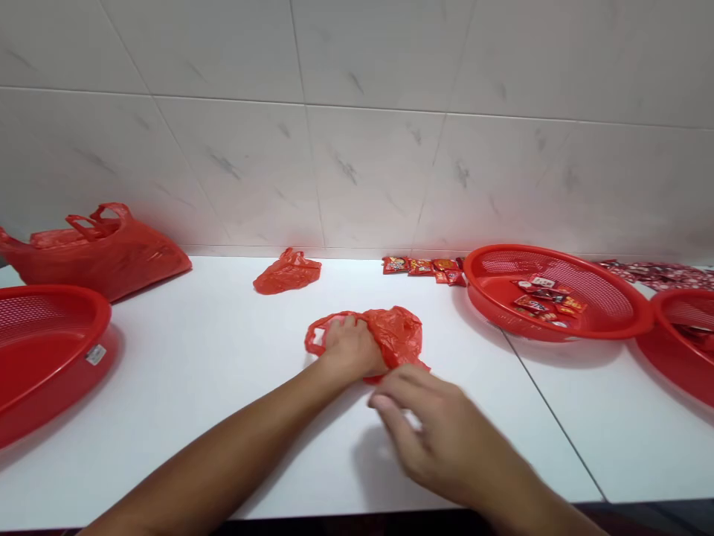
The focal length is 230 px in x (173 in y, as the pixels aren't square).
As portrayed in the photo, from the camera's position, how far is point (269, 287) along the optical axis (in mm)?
580

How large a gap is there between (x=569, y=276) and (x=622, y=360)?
0.914 ft

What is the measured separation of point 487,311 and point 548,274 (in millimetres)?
279

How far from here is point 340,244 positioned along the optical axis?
668 mm

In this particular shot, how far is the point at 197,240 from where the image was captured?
0.672 metres

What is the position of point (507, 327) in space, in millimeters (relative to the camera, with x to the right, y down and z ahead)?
(320, 168, 473)

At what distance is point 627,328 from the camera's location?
0.376 meters

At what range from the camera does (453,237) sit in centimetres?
64.7

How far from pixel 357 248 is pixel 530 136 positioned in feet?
1.619

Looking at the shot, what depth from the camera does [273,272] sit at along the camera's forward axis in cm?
57.4

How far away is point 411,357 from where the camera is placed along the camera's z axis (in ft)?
1.130

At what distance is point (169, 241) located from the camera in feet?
1.995

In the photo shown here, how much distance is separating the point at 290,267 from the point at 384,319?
301 millimetres

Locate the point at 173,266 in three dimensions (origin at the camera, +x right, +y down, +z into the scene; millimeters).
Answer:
(-450, -5, 622)

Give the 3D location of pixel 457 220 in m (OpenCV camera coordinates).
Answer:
(0.266, -0.165, 0.601)

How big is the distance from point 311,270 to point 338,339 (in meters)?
0.305

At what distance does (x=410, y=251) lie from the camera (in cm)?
69.1

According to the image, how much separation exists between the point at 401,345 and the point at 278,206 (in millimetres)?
491
